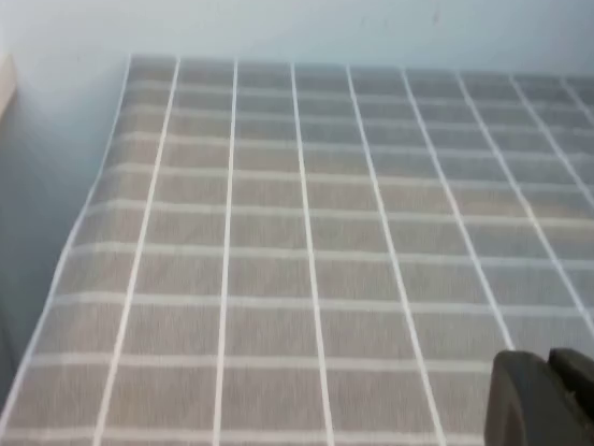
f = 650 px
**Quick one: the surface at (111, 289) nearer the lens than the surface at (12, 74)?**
yes

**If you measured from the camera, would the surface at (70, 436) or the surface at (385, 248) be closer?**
surface at (70, 436)

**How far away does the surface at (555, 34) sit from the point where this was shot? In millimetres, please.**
600

